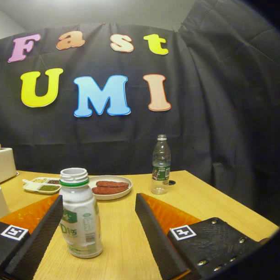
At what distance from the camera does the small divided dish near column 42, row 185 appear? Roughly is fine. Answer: 48 cm
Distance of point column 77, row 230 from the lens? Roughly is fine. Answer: 15 cm
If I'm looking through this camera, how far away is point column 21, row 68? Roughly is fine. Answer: 78 cm
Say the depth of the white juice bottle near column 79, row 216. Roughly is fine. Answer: 15 cm
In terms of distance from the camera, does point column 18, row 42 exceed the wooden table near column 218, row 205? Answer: yes
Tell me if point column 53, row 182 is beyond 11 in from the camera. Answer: yes
